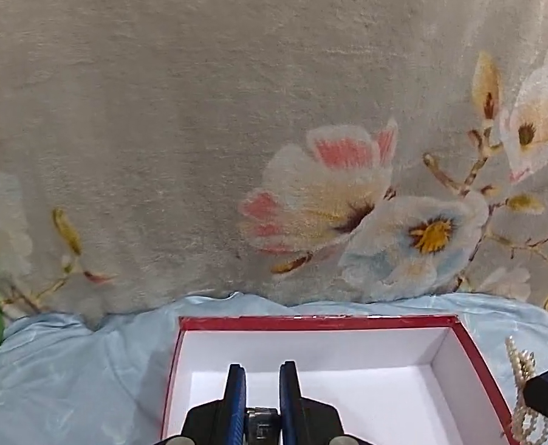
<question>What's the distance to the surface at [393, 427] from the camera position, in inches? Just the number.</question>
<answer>14.2</answer>
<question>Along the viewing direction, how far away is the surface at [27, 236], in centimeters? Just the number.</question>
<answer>40.8</answer>
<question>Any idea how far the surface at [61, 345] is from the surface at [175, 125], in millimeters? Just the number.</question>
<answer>326</answer>
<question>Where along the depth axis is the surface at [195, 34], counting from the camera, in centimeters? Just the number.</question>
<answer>31.3</answer>
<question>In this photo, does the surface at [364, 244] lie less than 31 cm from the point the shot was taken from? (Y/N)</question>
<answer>N</answer>
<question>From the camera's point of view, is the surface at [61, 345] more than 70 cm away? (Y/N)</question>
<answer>N</answer>
